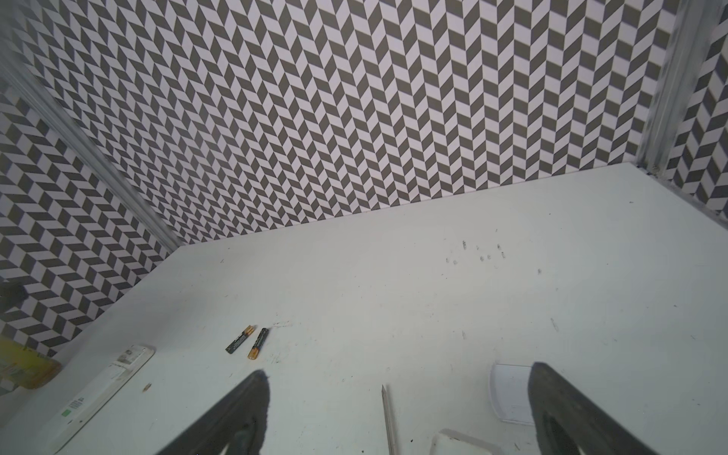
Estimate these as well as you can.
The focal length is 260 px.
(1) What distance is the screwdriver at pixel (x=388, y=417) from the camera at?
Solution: About 9.9 in.
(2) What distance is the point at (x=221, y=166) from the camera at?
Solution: About 23.8 in.
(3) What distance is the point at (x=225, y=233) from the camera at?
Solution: About 28.2 in.
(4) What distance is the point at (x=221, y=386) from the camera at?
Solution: About 13.1 in.
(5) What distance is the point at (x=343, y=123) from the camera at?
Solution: About 20.1 in.
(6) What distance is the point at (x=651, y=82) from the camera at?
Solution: About 16.0 in.
